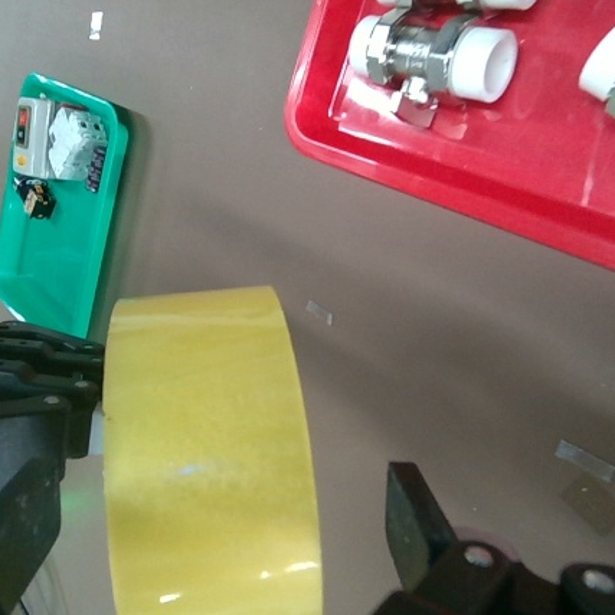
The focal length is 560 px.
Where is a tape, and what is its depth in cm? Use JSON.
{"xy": [209, 467], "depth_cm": 16.1}
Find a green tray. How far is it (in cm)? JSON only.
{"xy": [49, 261], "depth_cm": 76.9}
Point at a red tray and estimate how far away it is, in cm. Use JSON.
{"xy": [539, 164], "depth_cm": 33.8}
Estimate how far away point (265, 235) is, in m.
0.50
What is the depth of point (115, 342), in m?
0.19
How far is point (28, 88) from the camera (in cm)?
75.6
